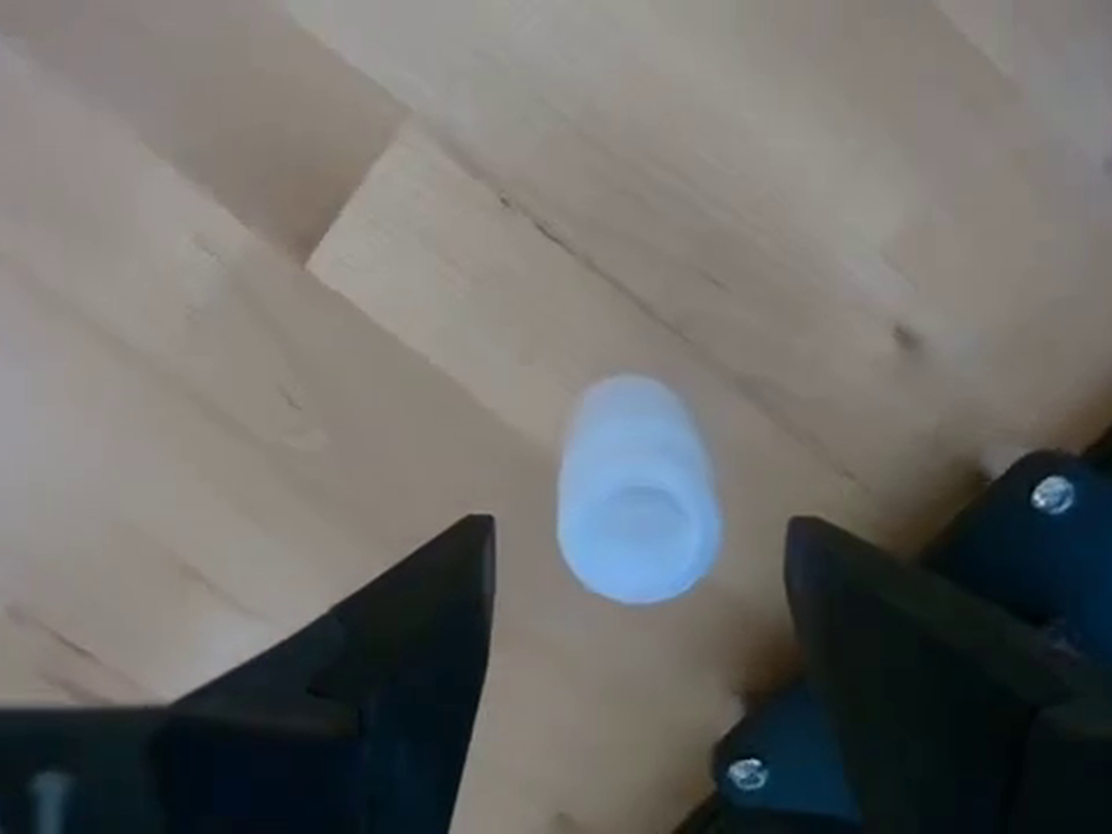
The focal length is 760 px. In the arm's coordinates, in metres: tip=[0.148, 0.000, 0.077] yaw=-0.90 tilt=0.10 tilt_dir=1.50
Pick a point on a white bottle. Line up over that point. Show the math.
White bottle: at (638, 501)
Going straight down, the gripper lands at: (651, 452)
Offset right in the picture ≈ -0.002 m
Offset up in the picture ≈ -0.007 m
Picture right, in the arm's axes = (cos(yaw), sin(yaw)) = (cos(-0.90), sin(-0.90)) = (0.622, -0.783)
Picture up, in the arm's axes = (-sin(yaw), cos(yaw)) = (0.783, 0.622)
Move = offset right × picture right + offset up × picture up = -0.002 × (0.622, -0.783) + (-0.007) × (0.783, 0.622) = (-0.007, -0.003) m
Goal = tip + move = (0.148, 0.000) + (-0.007, -0.003) = (0.141, -0.003) m
Distance to move = √((-0.007)² + (-0.003)²) = 0.008 m
Lined up already (within 0.02 m)? 0.008 < 0.02, so yes
